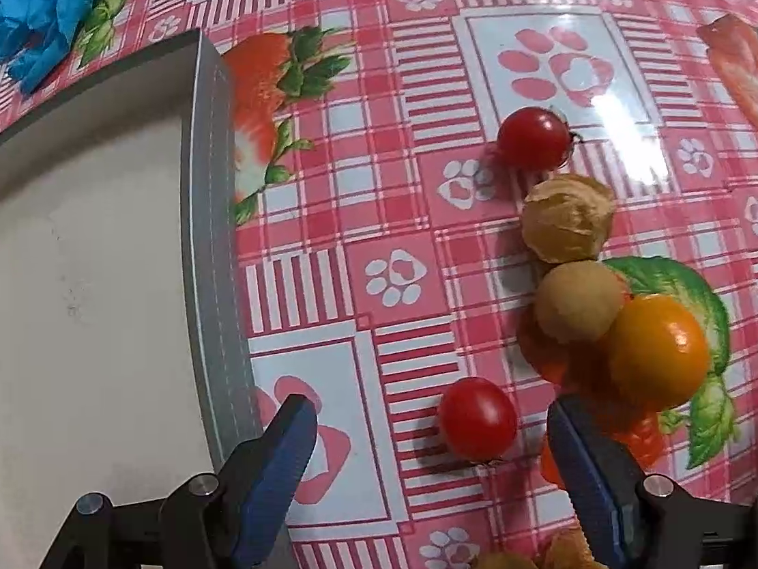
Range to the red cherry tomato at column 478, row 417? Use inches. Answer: 4.5 inches.
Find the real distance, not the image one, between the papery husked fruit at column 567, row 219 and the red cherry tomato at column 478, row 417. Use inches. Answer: 2.4 inches.
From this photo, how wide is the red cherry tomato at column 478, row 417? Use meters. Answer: 0.023 meters.
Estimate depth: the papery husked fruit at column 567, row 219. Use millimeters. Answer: 115 millimeters.
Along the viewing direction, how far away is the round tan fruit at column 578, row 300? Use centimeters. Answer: 11.6 centimeters.
